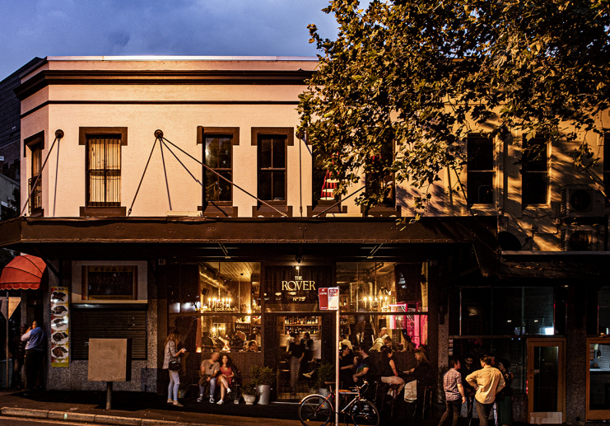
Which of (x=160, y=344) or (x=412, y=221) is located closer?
(x=412, y=221)

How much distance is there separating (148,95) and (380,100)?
6.63 meters

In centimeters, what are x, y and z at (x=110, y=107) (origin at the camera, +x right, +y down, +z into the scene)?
(-518, -281, 1536)

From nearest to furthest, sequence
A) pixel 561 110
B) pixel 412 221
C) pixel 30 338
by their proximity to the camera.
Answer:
pixel 561 110, pixel 412 221, pixel 30 338

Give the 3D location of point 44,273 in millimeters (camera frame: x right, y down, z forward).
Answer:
(-6856, 1579, 15094)

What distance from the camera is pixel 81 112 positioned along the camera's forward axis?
1536cm

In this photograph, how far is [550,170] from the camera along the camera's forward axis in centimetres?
1474

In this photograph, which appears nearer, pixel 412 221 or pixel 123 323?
pixel 412 221

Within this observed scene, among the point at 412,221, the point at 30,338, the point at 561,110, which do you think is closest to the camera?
the point at 561,110

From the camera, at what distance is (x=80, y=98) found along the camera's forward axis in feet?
50.5

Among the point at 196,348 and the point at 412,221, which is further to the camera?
the point at 196,348

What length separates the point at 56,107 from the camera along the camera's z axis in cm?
1535

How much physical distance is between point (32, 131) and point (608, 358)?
636 inches

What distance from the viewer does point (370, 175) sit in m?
14.3

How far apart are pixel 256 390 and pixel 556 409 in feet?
24.1

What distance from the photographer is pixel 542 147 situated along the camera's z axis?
14475 mm

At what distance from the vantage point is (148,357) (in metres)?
14.8

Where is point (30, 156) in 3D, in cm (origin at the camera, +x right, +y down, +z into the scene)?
(-760, -155, 1591)

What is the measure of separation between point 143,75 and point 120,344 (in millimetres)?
7029

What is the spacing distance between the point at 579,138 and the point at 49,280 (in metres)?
14.3

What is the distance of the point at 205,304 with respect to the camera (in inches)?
597

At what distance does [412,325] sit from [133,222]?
738 centimetres

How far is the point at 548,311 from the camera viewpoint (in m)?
14.4
